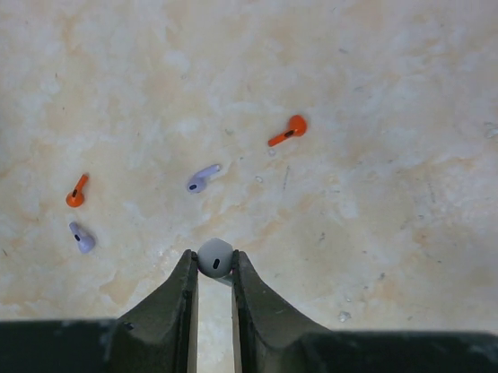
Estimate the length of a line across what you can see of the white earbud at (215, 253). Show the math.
Actual size ≈ 1.6 cm
Endpoints: (212, 278), (217, 238)
Size in pixels = √((217 − 212)² + (278 − 238)²) = 40 px
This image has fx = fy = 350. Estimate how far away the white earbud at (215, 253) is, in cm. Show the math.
Distance = focal length × actual size / size in pixels = 350 × 1.6 / 40 = 14.0 cm
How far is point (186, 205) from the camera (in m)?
0.31
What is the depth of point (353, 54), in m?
0.26
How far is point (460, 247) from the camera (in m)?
0.25
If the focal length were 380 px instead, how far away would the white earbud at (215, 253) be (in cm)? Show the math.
Distance = focal length × actual size / size in pixels = 380 × 1.6 / 40 = 15.2 cm
